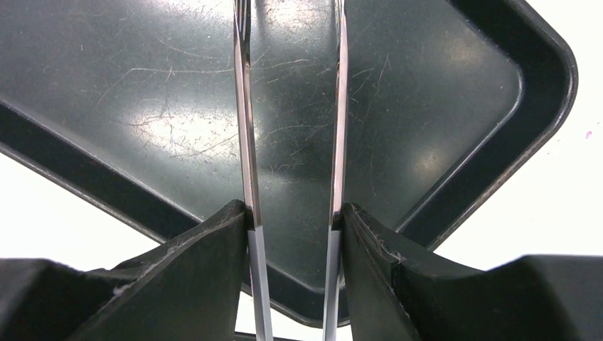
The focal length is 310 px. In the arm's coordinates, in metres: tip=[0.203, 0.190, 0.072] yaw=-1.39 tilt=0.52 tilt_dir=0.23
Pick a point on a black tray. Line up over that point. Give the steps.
Black tray: pixel (118, 117)
Spot straight below the gripper: (297, 162)
Error right in the picture ≈ -0.118 m
Error up in the picture ≈ 0.032 m
Picture right, in the arm's axes = (cos(yaw), sin(yaw)) = (cos(-1.39), sin(-1.39)) = (0.180, -0.984)
Picture up, in the arm's axes = (-sin(yaw), cos(yaw)) = (0.984, 0.180)
Move = error right · picture right + error up · picture up = -0.118 · (0.180, -0.984) + 0.032 · (0.984, 0.180) = (0.010, 0.122) m
Goal = tip + move = (0.203, 0.190) + (0.010, 0.122) = (0.213, 0.312) m
Distance to move = √(0.010² + 0.122²) = 0.122 m
Already lined up (within 0.02 m)? 0.122 ≥ 0.02, so no
